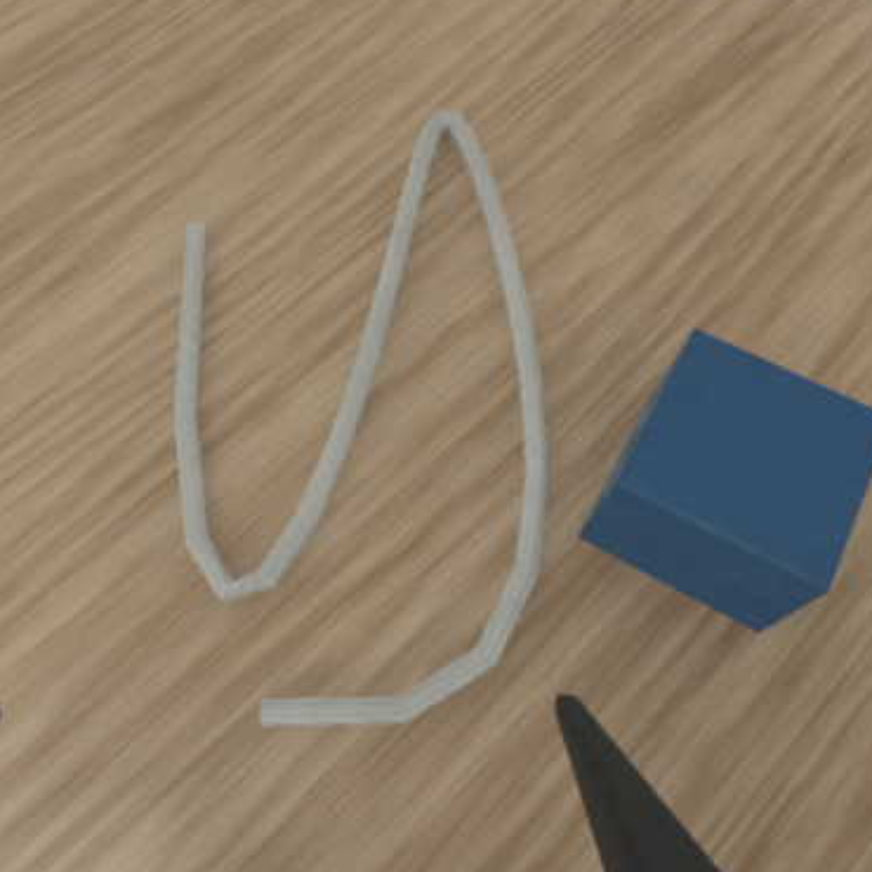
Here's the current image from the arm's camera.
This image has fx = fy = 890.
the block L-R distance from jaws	right by 10.1 centimetres
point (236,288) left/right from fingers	left by 2.0 centimetres
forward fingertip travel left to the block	6.7 centimetres
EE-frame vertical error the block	up by 0.9 centimetres
